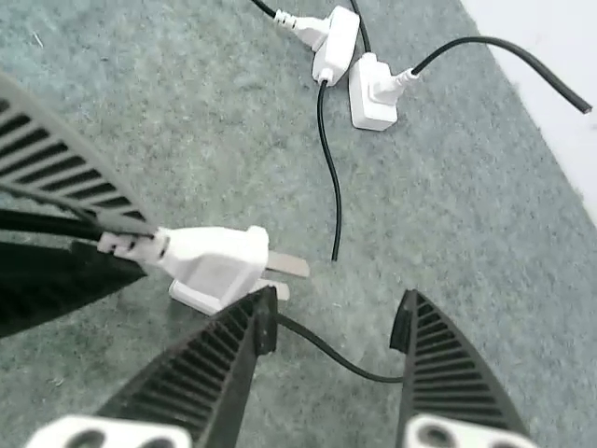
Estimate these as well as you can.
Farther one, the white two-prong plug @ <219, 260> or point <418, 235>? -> Point <418, 235>
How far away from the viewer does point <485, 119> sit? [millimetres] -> 387 millimetres
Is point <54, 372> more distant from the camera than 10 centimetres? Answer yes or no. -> Yes
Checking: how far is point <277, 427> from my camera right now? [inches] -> 9.5 inches
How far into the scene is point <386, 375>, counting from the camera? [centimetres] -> 27.7 centimetres
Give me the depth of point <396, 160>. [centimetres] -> 33.0 centimetres
